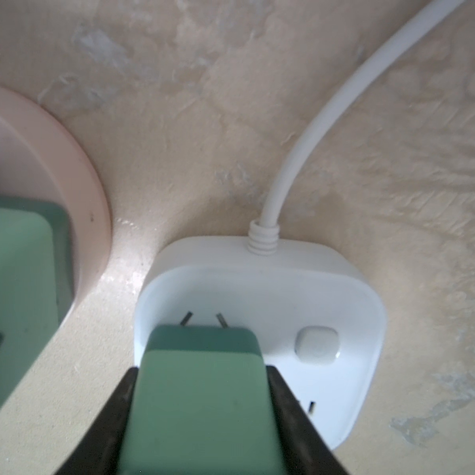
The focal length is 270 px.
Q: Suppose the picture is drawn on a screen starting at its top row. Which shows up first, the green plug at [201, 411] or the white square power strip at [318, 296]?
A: the white square power strip
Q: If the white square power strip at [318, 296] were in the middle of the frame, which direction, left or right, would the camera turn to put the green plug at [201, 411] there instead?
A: left
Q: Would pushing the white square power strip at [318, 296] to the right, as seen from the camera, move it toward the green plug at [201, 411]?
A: no
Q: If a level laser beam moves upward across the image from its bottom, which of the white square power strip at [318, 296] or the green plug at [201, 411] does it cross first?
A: the green plug
